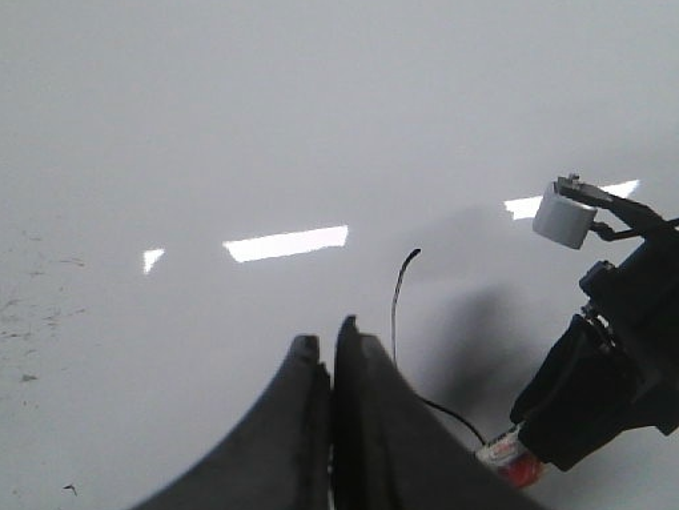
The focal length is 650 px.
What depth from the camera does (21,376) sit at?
1.133 feet

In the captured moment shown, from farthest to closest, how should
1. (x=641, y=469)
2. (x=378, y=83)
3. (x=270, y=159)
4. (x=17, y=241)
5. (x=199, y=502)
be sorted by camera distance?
(x=641, y=469) → (x=378, y=83) → (x=270, y=159) → (x=17, y=241) → (x=199, y=502)

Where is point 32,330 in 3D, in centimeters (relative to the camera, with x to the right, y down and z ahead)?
(-16.2, 4.0, 34.9)

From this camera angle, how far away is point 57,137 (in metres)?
0.36

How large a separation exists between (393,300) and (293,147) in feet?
0.38

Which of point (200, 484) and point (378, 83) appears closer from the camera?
point (200, 484)

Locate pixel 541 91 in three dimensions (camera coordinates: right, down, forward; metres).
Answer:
(0.144, -0.117, 0.465)

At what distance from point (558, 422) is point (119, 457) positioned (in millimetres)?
237

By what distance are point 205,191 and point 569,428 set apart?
24.1cm

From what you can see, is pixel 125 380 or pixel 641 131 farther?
pixel 641 131

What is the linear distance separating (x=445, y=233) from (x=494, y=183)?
5.3cm

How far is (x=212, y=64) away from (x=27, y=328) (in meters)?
0.18

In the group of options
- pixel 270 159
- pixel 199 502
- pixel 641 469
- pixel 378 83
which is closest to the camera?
pixel 199 502

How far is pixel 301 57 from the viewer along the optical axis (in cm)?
40.9

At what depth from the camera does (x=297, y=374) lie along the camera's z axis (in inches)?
4.34

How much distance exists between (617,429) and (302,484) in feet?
1.02

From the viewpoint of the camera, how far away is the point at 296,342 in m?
0.13

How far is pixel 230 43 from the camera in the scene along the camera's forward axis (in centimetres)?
39.5

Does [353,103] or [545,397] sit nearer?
[545,397]

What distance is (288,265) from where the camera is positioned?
0.40m

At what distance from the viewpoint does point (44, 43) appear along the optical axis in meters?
0.36

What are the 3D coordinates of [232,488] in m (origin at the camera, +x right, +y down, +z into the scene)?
(-0.011, 0.025, 0.070)

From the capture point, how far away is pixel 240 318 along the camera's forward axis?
0.39 m
